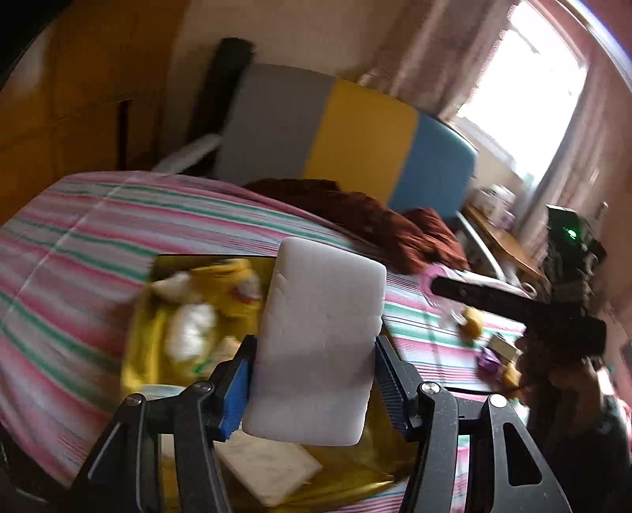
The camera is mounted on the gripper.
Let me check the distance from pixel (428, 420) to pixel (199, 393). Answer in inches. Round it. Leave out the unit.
3
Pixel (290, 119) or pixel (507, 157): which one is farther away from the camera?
pixel (507, 157)
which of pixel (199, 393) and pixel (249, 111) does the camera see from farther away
pixel (249, 111)
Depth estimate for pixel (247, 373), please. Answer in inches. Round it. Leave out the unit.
4
